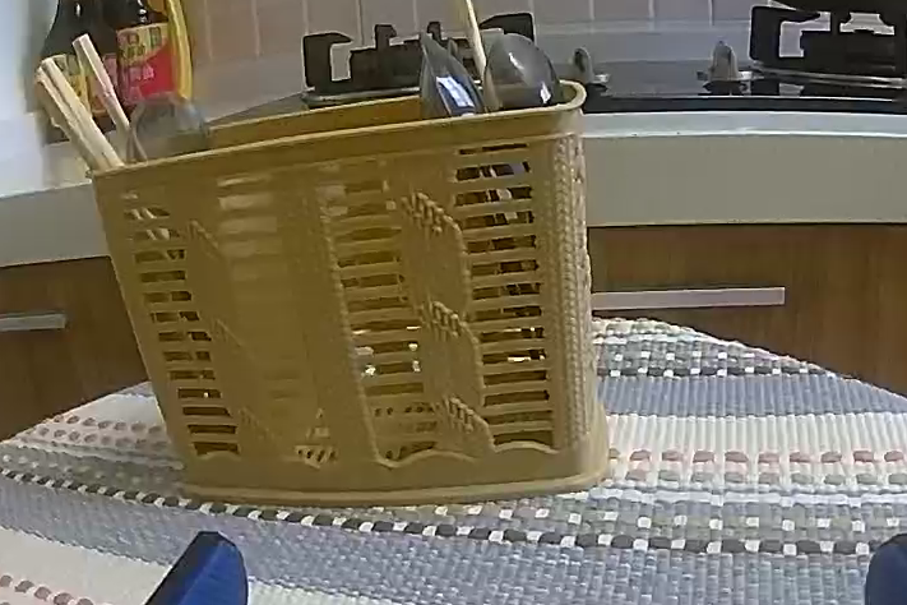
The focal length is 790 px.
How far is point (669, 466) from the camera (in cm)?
31.2
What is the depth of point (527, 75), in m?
0.283
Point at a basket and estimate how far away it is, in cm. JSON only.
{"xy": [356, 291], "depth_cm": 26.5}
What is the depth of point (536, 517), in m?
0.288
